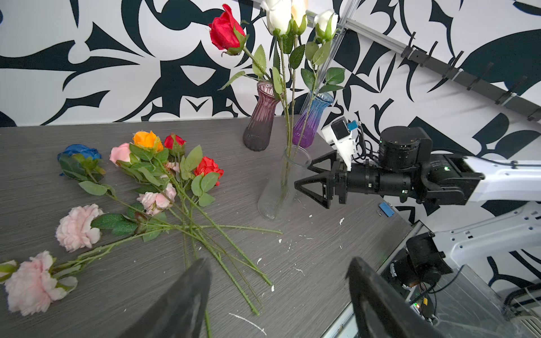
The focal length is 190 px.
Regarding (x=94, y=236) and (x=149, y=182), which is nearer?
(x=94, y=236)

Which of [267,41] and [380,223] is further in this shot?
[267,41]

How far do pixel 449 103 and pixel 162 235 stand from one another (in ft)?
3.016

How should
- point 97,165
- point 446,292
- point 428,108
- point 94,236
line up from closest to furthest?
point 94,236
point 97,165
point 446,292
point 428,108

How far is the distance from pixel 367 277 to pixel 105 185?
0.564m

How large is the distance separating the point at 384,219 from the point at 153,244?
2.351 ft

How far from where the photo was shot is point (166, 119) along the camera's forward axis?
695 millimetres

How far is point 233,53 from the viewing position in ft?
1.084

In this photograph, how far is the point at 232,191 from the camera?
1.813 ft

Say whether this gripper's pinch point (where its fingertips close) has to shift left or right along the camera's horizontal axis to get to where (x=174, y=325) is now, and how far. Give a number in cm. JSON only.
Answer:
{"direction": "left", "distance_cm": 3.5}

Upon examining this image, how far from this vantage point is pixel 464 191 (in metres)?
0.320

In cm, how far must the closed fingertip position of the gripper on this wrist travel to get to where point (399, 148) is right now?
29.2

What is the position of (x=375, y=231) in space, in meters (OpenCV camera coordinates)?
(0.330, 0.220, 0.633)

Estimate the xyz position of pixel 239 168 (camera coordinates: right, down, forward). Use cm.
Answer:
(-12.5, 2.2, 62.4)

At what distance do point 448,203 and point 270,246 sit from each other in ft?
1.217

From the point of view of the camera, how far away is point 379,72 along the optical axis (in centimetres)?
78.5

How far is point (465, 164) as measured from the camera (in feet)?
1.075

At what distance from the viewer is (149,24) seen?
511 mm

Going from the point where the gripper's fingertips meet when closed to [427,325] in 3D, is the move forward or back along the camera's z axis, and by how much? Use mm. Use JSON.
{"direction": "back", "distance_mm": 37}

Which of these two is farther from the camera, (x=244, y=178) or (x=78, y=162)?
(x=244, y=178)

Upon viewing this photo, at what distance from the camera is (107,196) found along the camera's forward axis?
16.78 inches

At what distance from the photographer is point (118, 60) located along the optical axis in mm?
521

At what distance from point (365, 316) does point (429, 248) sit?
0.505 m

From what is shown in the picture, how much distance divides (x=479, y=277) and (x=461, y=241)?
16.44 inches

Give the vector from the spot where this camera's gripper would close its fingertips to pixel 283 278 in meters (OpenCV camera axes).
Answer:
(0.015, 0.198, 0.336)

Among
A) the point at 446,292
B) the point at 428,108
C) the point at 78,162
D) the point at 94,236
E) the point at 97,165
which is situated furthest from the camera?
the point at 428,108

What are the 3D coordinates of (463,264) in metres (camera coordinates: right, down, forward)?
(0.411, 0.214, 0.416)
